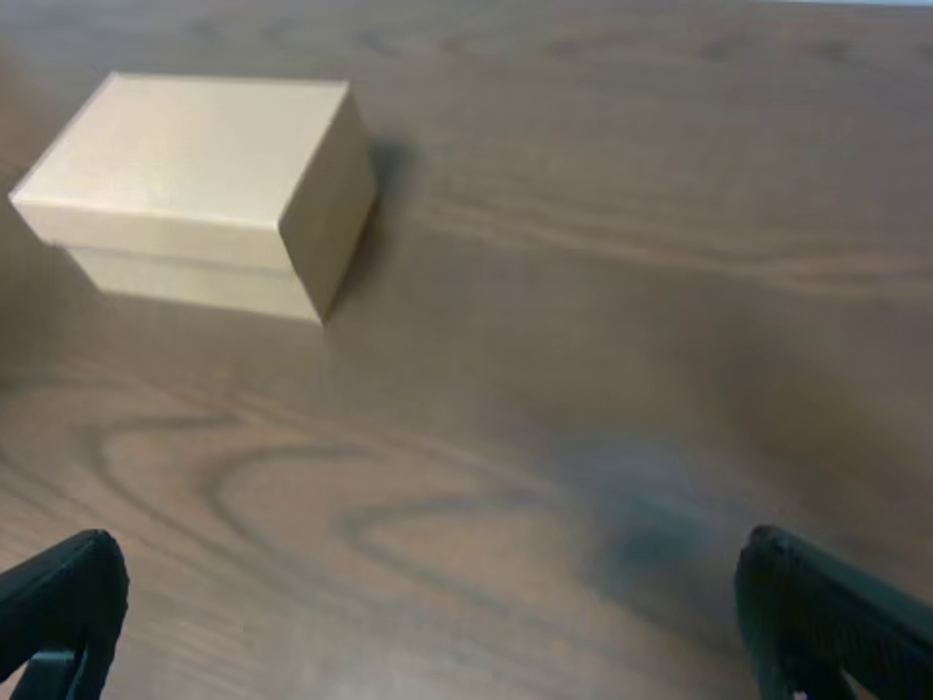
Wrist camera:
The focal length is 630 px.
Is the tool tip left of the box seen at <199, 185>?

no

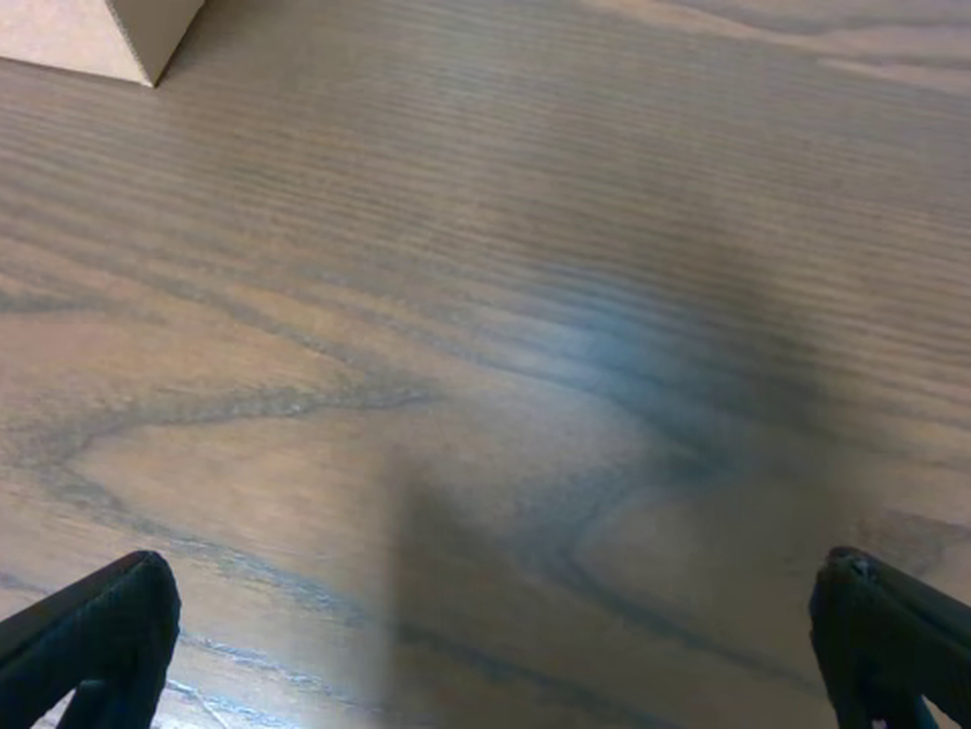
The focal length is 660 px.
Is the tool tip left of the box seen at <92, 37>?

no

